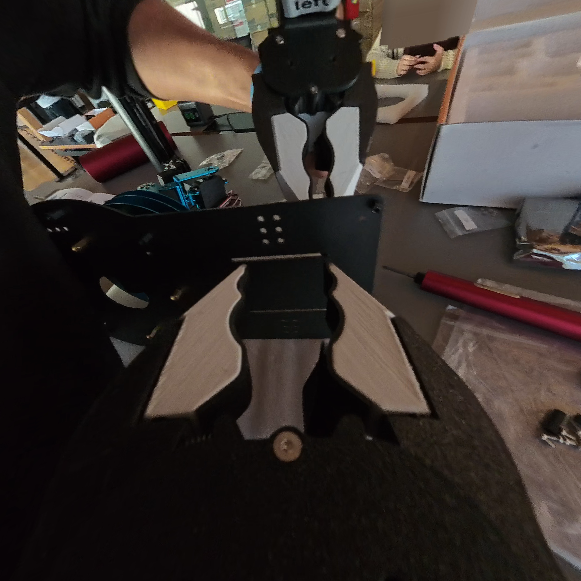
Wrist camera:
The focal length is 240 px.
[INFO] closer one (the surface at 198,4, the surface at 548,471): surface at 548,471
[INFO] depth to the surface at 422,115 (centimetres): 42.3
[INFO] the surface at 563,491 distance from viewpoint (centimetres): 13.9
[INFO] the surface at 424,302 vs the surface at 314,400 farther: surface at 424,302
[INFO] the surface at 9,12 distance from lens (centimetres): 20.7
